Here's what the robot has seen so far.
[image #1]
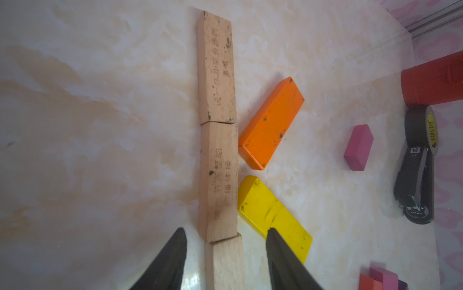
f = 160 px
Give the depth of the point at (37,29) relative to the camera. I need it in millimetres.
83 millimetres.
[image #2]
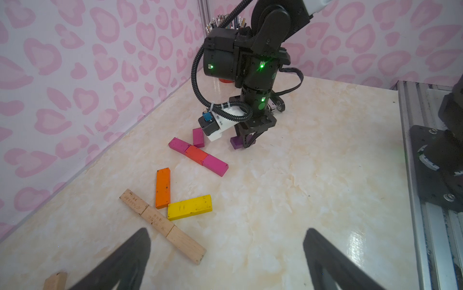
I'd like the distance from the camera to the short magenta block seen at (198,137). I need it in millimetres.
453 millimetres.
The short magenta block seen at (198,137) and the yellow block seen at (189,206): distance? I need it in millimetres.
183 millimetres.
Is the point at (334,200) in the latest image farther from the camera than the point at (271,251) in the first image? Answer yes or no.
Yes.
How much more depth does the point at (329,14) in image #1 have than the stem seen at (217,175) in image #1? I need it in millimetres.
120 millimetres.
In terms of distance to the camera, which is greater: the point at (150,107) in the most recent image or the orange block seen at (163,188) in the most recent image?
The point at (150,107) in the most recent image.
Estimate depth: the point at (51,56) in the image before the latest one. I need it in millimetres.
85 millimetres.
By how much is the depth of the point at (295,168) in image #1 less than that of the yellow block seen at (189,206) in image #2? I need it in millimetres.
161 millimetres.
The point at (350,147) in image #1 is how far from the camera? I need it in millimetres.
225 millimetres.
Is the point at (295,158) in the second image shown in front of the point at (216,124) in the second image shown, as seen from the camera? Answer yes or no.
No.
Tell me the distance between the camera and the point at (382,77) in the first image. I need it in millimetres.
317 millimetres.
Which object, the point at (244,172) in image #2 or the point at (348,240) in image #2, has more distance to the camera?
The point at (244,172) in image #2.
